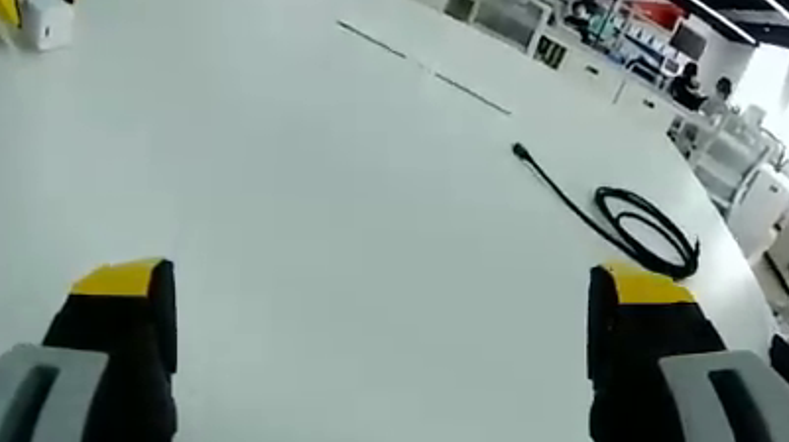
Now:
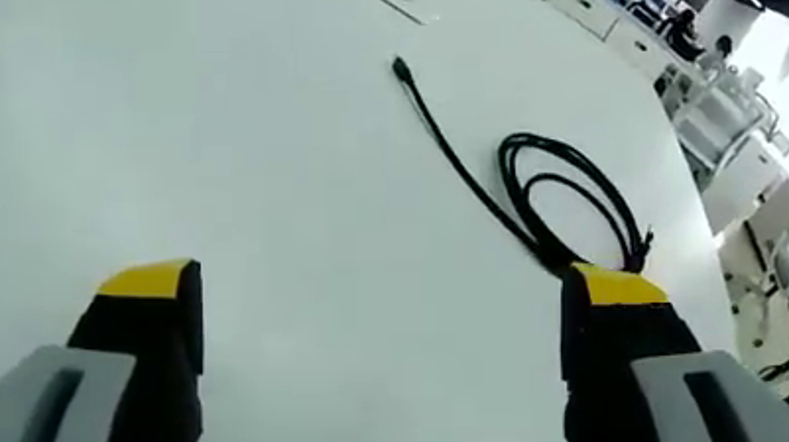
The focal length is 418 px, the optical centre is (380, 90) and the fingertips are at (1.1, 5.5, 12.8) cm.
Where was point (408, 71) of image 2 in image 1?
[526, 152]
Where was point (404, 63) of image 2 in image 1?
[522, 146]
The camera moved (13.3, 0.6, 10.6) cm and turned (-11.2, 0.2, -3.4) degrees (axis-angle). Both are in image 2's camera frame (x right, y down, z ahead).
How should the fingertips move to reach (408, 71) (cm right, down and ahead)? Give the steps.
Same point in image 1: (526, 152)
Lens distortion: too large to triangulate
Depth by eye ≈ 32.6 cm
Right of the camera = (x − centre x) × depth / focal length = (408 − 380) × 32.6 / 418 = 2.2 cm
Down from the camera = (y − centre y) × depth / focal length = (71 − 90) × 32.6 / 418 = -1.5 cm
Offset = (right, down, depth) − fingertips = (2.2, -1.5, 32.6) − (1.1, 5.5, 12.8) = (1.1, -7.0, 19.8) cm
Between the fingers? no
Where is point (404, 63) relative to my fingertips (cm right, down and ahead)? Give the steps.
Same point in image 1: (522, 146)
Lens distortion: too large to triangulate
Depth by eye ≈ 33.3 cm
Right of the camera = (x − centre x) × depth / focal length = (404 − 380) × 33.3 / 418 = 1.9 cm
Down from the camera = (y − centre y) × depth / focal length = (63 − 90) × 33.3 / 418 = -2.2 cm
Offset = (right, down, depth) − fingertips = (1.9, -2.2, 33.3) − (1.1, 5.5, 12.8) = (0.8, -7.7, 20.5) cm
Between the fingers? no
